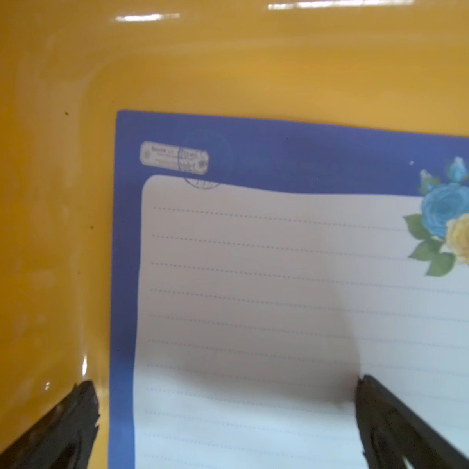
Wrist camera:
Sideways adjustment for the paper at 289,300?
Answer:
22mm right
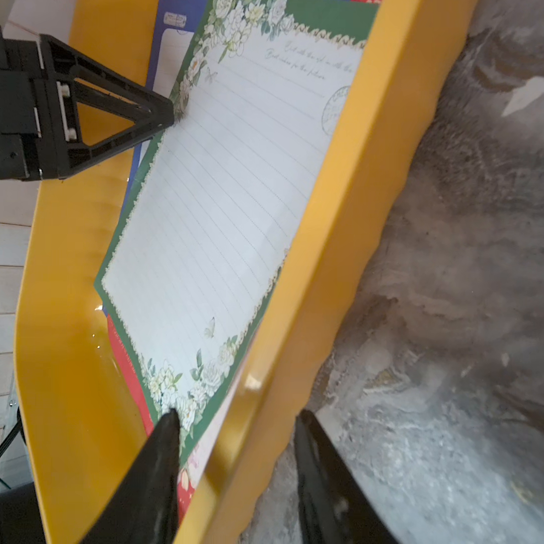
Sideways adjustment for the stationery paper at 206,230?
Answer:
21mm left
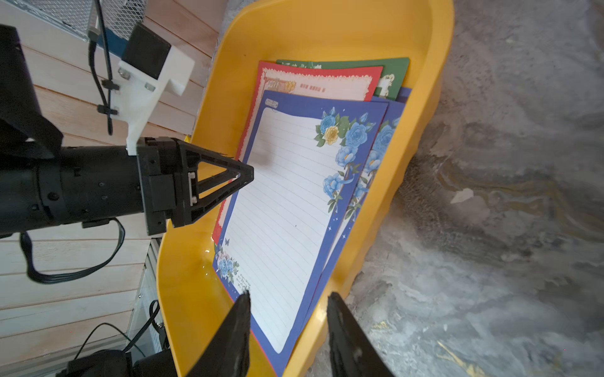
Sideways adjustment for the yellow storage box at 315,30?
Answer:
21mm right
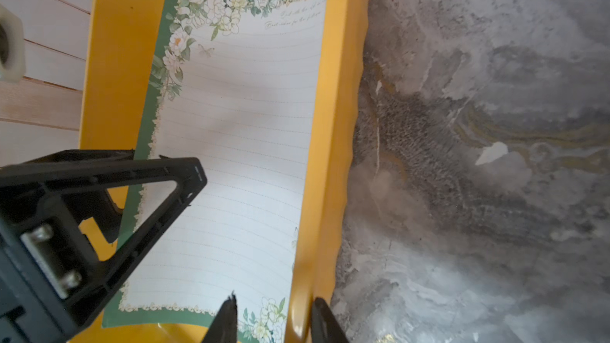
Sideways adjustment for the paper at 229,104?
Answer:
37mm left
